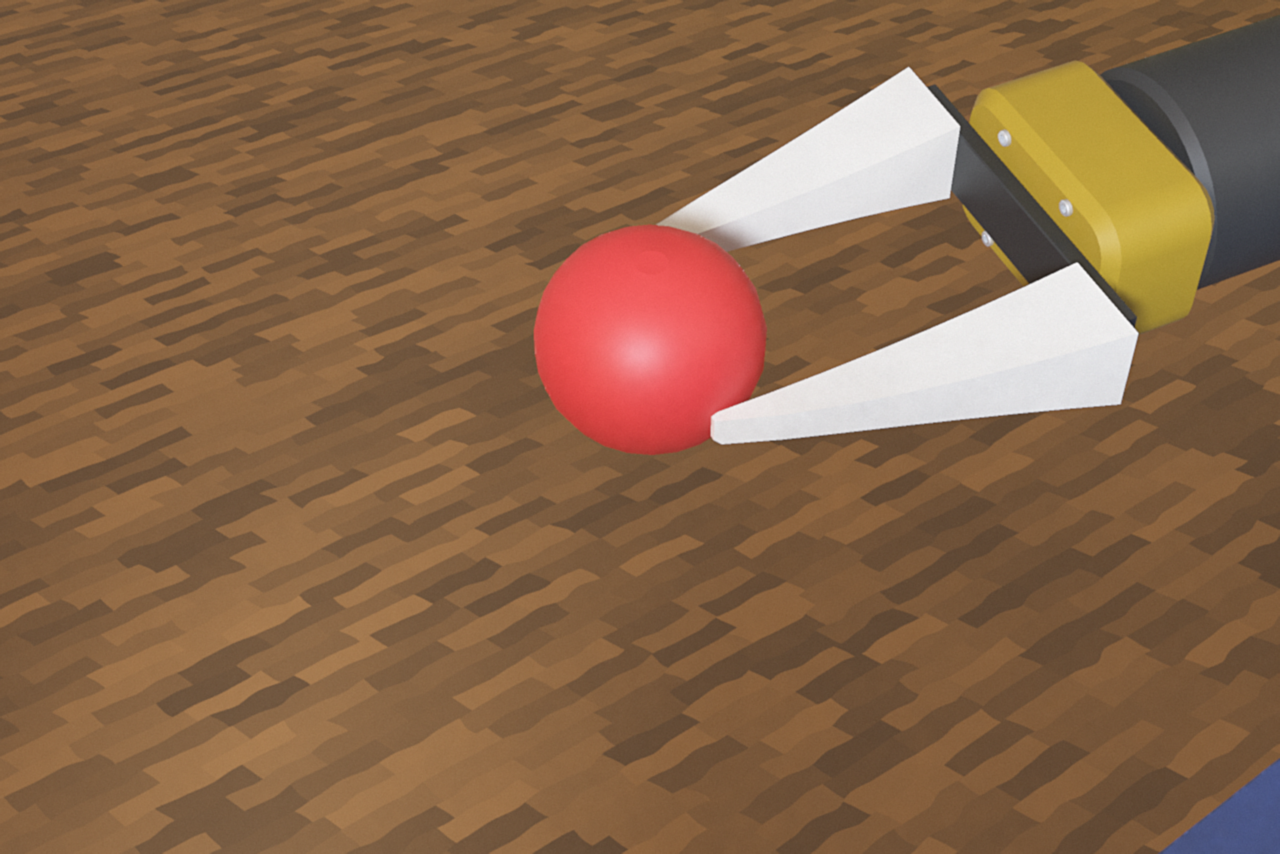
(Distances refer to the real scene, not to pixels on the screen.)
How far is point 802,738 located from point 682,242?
121.4 cm

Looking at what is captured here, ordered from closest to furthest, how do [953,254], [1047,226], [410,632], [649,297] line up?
[649,297]
[1047,226]
[410,632]
[953,254]

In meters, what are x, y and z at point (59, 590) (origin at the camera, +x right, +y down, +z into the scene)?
(-0.527, 0.148, 2.015)

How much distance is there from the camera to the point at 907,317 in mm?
2468

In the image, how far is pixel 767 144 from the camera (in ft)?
9.641

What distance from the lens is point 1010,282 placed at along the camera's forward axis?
2.541 meters

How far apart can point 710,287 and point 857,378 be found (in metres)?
0.050

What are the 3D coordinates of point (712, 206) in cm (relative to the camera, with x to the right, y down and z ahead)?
(2.2, -6.7, 67.2)

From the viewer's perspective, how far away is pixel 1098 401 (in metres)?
0.644

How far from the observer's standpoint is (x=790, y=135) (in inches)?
116.73

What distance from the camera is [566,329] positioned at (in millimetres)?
613

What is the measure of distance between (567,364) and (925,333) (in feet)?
0.341

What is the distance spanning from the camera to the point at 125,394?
2.353m

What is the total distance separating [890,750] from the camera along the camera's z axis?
177.4cm

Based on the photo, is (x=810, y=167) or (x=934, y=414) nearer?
(x=934, y=414)

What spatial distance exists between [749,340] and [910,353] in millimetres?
48

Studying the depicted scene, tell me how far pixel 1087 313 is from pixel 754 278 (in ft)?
6.370

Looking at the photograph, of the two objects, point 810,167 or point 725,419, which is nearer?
point 725,419

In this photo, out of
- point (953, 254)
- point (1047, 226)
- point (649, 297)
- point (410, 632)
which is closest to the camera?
point (649, 297)

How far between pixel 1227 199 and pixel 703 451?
5.121ft

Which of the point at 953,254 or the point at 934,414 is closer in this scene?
the point at 934,414

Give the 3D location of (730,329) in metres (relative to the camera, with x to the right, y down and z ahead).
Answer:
(0.025, -0.027, 0.612)

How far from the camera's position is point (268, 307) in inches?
99.75
